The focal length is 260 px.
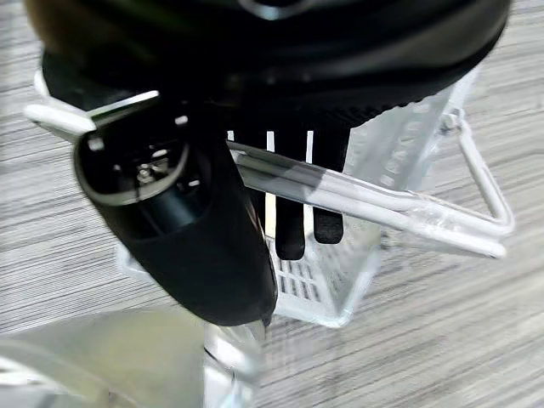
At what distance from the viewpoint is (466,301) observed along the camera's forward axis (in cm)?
58.4

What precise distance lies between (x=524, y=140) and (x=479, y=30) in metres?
0.968

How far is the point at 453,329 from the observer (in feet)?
1.857

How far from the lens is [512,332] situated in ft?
1.841

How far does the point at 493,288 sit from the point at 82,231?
3.199ft

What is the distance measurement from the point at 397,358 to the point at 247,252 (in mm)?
624

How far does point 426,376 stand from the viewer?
1.763ft

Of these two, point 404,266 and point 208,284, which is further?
point 404,266

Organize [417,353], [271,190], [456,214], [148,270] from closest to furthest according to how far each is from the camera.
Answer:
[148,270]
[271,190]
[456,214]
[417,353]

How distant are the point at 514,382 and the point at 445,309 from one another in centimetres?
19.4

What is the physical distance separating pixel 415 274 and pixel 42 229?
0.896m

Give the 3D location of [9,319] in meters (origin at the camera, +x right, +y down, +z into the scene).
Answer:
(-0.594, 0.241, 0.568)

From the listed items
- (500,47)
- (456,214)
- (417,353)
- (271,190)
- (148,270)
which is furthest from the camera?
(500,47)

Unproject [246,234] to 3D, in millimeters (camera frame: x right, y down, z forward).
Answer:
(-7, 6, 74)

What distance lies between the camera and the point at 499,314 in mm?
573

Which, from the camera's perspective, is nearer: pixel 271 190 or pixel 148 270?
pixel 148 270

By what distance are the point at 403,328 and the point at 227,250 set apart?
63.3 centimetres

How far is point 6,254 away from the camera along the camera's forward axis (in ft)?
1.970

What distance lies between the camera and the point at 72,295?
58.1 centimetres

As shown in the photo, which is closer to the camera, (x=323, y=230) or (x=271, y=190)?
(x=271, y=190)

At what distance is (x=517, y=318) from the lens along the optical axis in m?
0.570

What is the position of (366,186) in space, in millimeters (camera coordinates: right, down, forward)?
(38, -10, 101)

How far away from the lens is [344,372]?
541 mm
